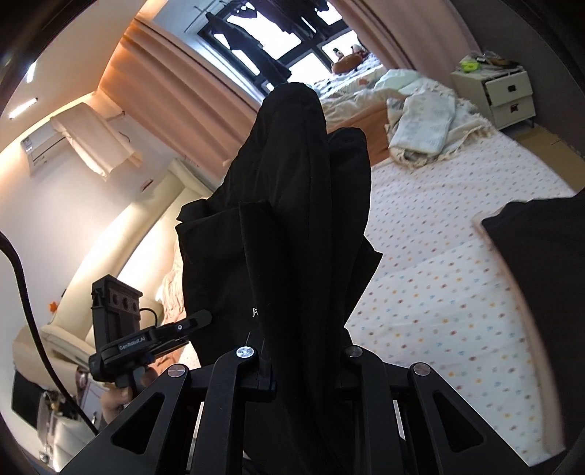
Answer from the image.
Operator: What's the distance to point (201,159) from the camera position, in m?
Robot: 1.847
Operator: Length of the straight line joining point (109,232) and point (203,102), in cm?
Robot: 122.7
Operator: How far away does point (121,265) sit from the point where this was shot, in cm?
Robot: 118.5
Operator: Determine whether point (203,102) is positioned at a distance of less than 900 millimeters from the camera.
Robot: No
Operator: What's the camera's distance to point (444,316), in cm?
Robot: 28.3
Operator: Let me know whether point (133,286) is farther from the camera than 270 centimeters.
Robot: No
